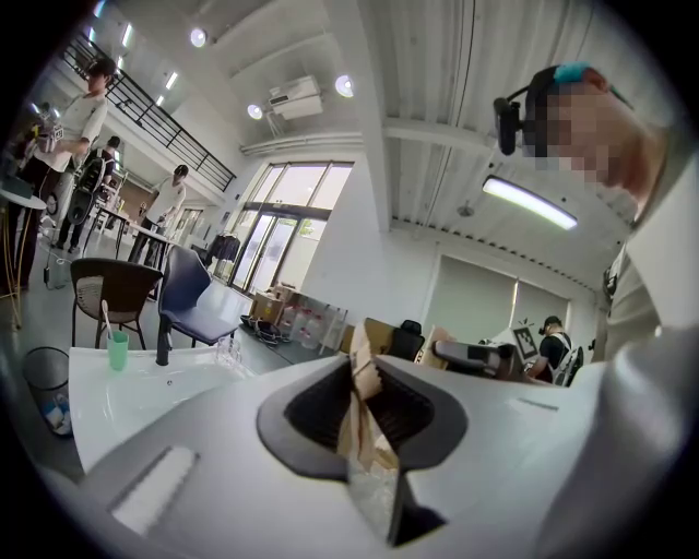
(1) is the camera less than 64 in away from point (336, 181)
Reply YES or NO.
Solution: NO
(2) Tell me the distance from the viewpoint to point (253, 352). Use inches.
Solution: About 61.1 in
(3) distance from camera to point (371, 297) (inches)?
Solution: About 114.3 in
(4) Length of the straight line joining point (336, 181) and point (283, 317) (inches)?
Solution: About 142.9 in
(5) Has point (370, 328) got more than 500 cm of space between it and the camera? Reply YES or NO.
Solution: NO
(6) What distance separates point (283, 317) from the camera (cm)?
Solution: About 257.1 cm
